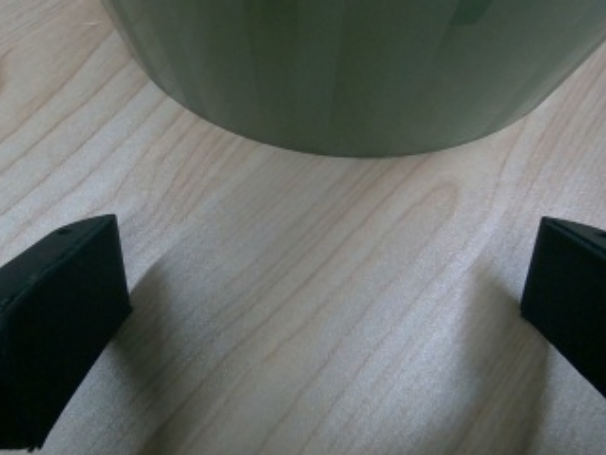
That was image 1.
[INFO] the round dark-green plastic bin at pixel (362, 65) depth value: 81 mm
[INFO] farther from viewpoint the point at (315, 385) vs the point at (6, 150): the point at (6, 150)
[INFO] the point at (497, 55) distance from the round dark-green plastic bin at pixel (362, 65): 26 mm
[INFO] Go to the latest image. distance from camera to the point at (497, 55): 81 mm
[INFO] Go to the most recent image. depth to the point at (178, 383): 89 mm
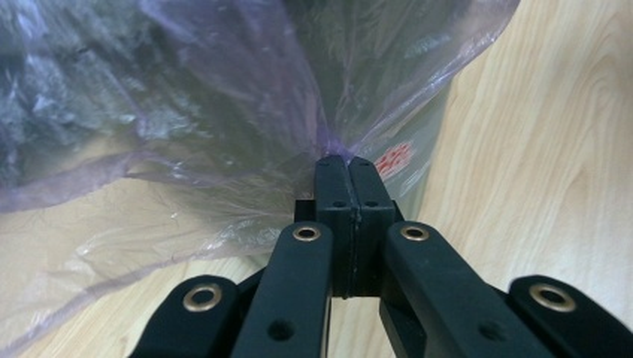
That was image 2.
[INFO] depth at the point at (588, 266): 193 mm
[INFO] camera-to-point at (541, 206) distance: 223 mm
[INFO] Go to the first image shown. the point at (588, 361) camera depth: 73 mm
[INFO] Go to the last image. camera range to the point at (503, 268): 202 mm
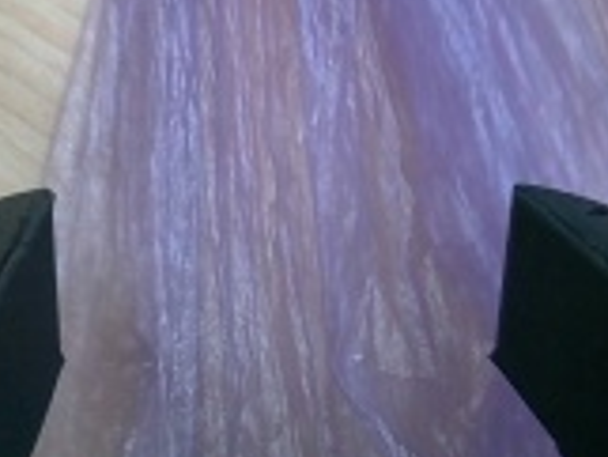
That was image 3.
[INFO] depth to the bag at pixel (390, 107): 144 mm
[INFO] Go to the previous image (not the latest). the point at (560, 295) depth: 58 mm
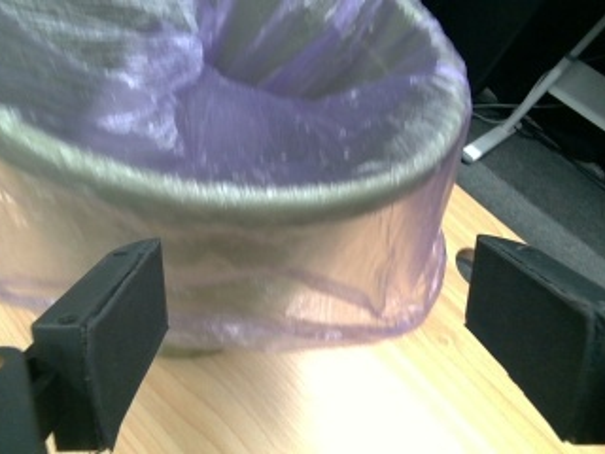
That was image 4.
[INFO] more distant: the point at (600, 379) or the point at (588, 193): the point at (588, 193)
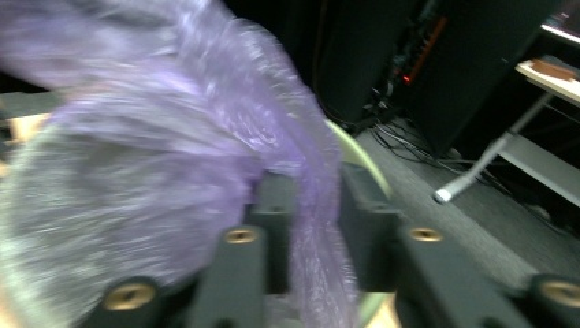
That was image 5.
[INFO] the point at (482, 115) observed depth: 1671 mm
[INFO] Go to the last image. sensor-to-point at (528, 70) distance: 1122 mm
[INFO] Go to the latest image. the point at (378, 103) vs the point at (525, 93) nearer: the point at (525, 93)
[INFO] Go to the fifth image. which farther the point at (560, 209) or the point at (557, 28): the point at (560, 209)
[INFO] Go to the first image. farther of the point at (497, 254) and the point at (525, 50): the point at (497, 254)
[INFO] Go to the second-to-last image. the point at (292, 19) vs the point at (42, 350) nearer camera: the point at (42, 350)
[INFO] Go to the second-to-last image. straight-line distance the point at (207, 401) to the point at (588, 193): 2018 mm
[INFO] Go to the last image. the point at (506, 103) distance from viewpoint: 1559 mm
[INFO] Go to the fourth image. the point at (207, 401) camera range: 259 mm
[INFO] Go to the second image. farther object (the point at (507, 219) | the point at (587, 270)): the point at (507, 219)
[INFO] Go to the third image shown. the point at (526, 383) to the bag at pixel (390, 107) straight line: 61 mm
